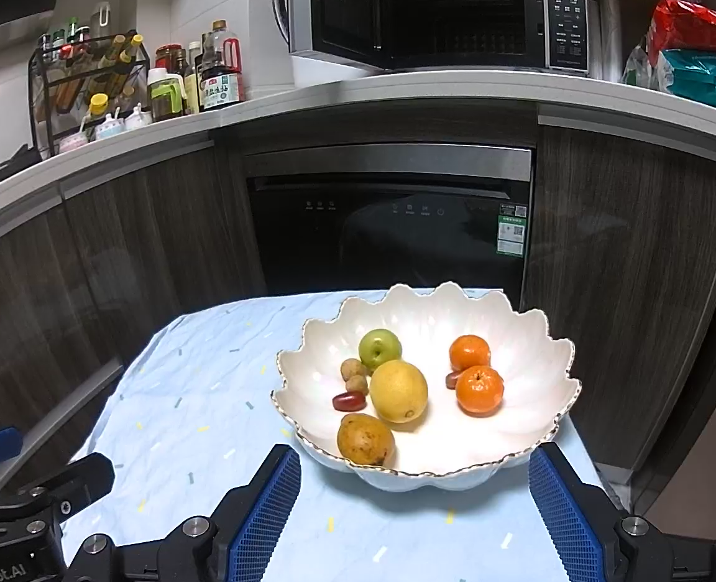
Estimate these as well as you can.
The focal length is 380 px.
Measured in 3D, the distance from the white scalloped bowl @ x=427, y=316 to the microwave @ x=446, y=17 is 66.7 centimeters.
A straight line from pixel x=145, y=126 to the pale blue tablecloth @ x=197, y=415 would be 53.0 centimeters long.
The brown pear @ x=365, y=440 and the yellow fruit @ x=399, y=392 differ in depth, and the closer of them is the brown pear.
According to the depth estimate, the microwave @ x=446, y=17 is 66.0 centimeters from the camera.
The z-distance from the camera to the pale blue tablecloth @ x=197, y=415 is 39.7 centimeters.
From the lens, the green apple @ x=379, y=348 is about 40.2 centimeters away.
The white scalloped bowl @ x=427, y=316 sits 45.7 centimeters from the camera.
